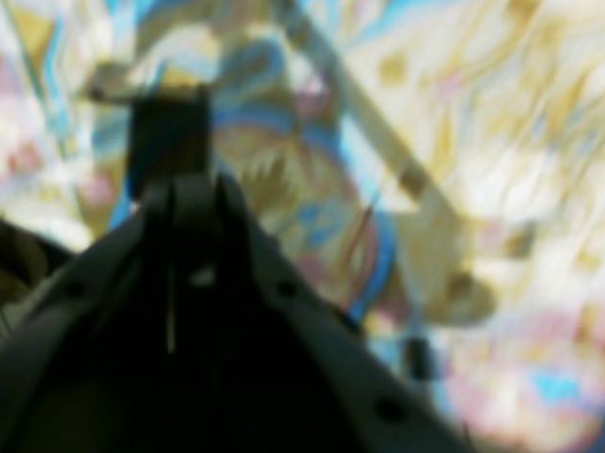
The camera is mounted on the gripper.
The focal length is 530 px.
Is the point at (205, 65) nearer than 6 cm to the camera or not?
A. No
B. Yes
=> A
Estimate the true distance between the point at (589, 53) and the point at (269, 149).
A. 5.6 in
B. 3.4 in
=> B
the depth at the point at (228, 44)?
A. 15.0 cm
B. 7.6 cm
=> A
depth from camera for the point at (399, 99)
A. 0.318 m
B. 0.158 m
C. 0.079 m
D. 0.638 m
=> B
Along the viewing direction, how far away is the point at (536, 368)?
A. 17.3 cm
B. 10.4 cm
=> A
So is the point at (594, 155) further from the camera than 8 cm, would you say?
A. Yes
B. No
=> A
